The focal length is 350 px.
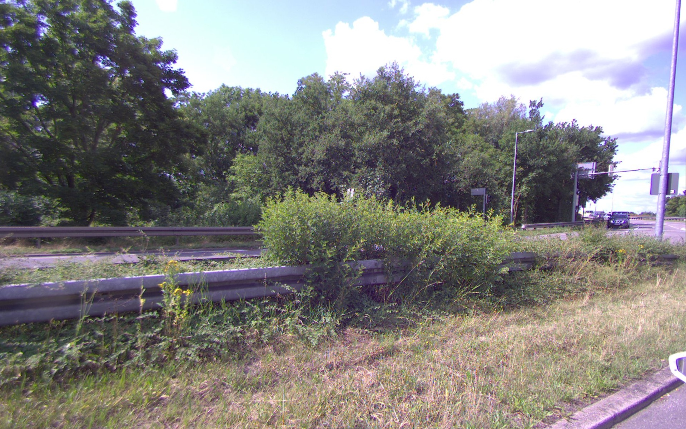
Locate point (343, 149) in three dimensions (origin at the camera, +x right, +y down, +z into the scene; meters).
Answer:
(-0.19, -5.23, 28.15)

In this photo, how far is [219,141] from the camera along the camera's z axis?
143ft

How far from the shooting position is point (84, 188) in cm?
1382

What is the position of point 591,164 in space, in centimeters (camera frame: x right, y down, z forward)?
(2787, -574, 3993)

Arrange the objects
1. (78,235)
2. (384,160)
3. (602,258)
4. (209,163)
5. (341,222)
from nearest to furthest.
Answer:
(341,222), (602,258), (78,235), (384,160), (209,163)

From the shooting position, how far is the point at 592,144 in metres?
41.8

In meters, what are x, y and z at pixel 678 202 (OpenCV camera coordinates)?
(66.73, -2.73, 70.51)

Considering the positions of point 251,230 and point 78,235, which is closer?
point 251,230

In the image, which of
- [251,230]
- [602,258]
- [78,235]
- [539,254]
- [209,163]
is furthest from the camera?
[209,163]

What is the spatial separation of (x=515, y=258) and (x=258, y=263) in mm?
4350

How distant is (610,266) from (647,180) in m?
5.60

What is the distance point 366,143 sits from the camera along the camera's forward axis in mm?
20710

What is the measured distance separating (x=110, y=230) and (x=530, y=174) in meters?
33.6

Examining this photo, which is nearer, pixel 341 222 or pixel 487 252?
pixel 341 222

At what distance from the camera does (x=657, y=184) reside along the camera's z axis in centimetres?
993

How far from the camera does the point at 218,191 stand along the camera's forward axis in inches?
1309

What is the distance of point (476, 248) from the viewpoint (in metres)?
4.99

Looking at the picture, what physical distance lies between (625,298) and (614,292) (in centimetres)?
23

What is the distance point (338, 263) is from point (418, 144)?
63.8ft

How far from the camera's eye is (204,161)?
126 ft

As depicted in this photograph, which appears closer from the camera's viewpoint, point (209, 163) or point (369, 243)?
point (369, 243)

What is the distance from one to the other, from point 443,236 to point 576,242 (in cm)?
419

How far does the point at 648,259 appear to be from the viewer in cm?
766
